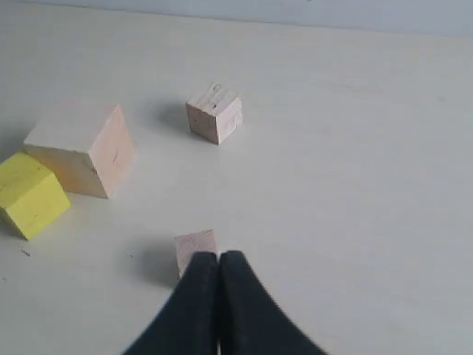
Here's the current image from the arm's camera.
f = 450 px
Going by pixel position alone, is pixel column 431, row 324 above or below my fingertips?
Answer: Pixel column 431, row 324 appears below the fingertips in the image.
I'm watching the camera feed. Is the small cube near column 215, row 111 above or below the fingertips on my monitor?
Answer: The small cube near column 215, row 111 appears above the fingertips in the picture.
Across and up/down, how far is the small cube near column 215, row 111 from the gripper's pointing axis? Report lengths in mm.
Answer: Aligning the claw with the small cube near column 215, row 111 in the gripper frame takes 7 mm to the right and 58 mm down.
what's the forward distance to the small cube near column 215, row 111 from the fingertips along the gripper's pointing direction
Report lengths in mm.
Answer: Estimated 418 mm.
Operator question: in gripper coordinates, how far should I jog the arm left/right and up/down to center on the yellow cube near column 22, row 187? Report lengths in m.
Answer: Shift 0.193 m to the left and 0.115 m down.
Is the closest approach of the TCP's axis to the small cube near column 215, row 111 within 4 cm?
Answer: no
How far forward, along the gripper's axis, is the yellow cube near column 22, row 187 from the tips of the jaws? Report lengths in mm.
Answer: Approximately 328 mm.
